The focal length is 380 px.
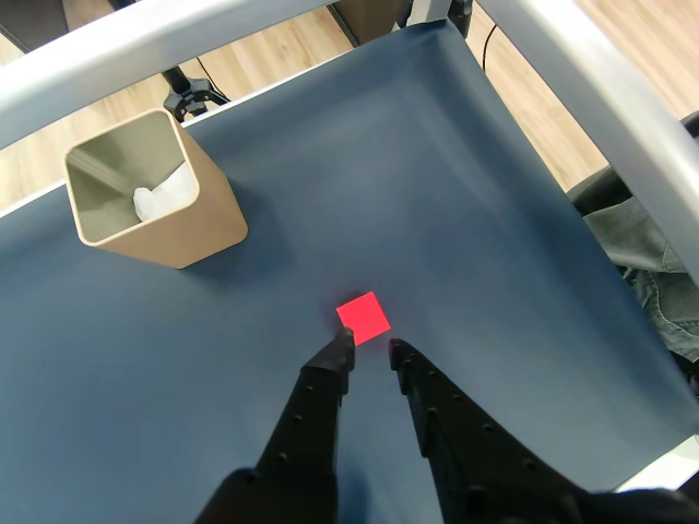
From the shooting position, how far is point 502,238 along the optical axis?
0.235 m

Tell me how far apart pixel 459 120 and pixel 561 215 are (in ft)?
0.299

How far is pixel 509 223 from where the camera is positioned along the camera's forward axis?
237 mm

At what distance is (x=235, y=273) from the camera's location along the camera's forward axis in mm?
238

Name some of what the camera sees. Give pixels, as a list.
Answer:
- box (153, 202)
- red cube (363, 317)

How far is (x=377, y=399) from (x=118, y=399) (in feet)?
0.492

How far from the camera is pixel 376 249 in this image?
0.779ft

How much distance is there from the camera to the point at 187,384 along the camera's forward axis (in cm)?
22.1

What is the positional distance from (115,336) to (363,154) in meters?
0.193

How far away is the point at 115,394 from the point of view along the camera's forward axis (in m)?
0.221

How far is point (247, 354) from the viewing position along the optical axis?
22.4 centimetres

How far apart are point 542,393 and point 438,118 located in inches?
7.24

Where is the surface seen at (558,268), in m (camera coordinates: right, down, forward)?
(0.127, 0.000, 0.228)

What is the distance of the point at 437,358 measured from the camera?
0.716 feet

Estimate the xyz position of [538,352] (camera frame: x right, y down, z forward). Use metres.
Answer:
(0.109, 0.048, 0.216)
